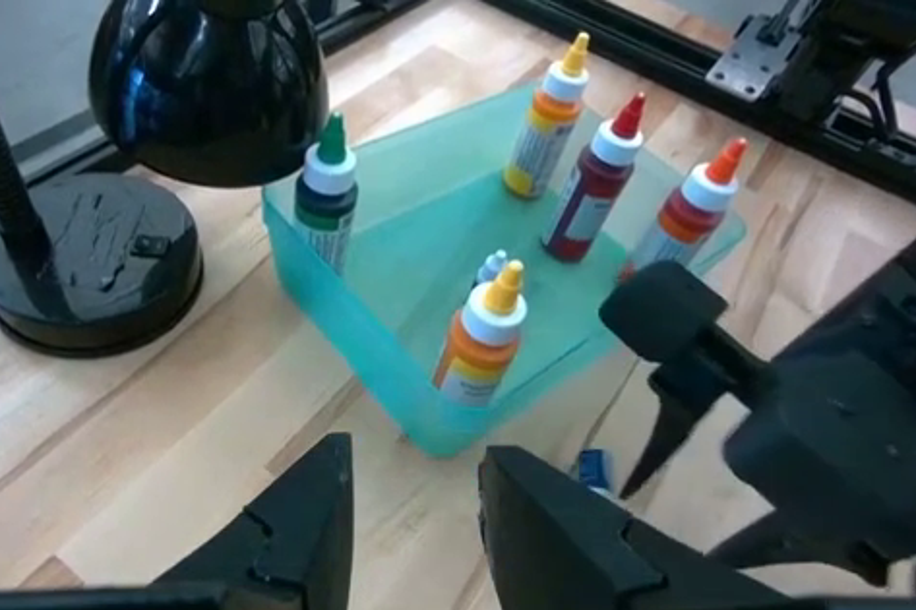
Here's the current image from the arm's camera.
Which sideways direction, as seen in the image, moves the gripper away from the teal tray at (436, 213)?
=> Left
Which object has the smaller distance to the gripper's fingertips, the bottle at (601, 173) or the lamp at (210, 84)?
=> The lamp
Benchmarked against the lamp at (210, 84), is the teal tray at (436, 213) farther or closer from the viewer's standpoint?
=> Farther
